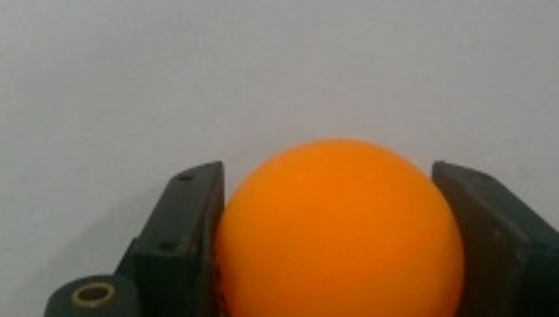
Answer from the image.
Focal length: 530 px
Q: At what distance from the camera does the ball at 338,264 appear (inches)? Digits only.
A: 2.8
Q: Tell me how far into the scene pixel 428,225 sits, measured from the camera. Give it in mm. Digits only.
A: 78
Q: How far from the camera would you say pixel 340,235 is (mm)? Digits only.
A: 73
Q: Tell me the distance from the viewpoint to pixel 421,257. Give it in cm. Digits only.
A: 7.5
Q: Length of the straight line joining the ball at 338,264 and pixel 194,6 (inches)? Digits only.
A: 3.7
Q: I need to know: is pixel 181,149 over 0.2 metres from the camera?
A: No.
